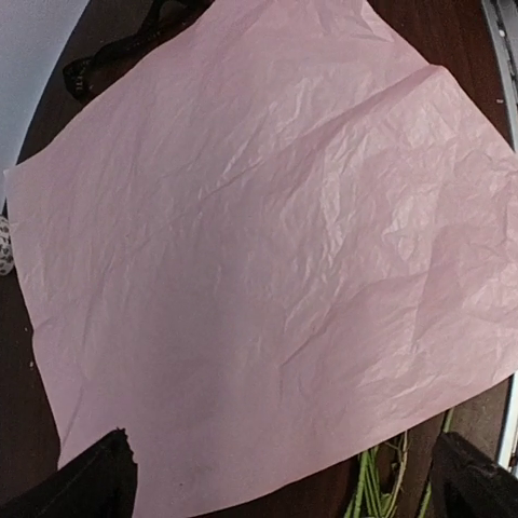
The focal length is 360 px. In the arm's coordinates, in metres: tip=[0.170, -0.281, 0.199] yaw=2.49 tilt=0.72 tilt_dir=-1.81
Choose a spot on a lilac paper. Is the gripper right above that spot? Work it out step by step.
Lilac paper: at (285, 248)
Spot straight below the gripper: (362, 390)
Error right in the image ~ -0.061 m
Error up in the image ~ 0.117 m
Image right, in the arm's axes = (cos(yaw), sin(yaw)) = (cos(2.49), sin(2.49)) = (-0.795, 0.606)
Image up, in the arm's axes = (-sin(yaw), cos(yaw)) = (-0.606, -0.795)
Move = error right * image right + error up * image up = -0.061 * (-0.795, 0.606) + 0.117 * (-0.606, -0.795) = (-0.022, -0.130) m
Target = tip + move = (0.170, -0.281) + (-0.022, -0.130) = (0.148, -0.411) m
Length of the move = sqrt((-0.022)**2 + (-0.130)**2) = 0.132 m
Lined up (within 0.02 m)? 0.132 >= 0.02, so no
